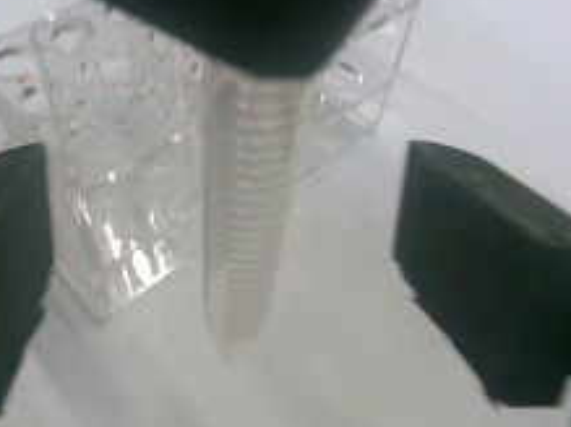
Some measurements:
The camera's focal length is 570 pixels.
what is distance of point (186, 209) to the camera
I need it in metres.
0.198 metres
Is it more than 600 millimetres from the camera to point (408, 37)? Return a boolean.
false
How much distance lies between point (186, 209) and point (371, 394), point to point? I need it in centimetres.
8.6 centimetres
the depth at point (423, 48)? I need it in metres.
0.319 metres
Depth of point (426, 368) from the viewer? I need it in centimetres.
20.2 centimetres
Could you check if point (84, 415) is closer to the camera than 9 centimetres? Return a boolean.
false
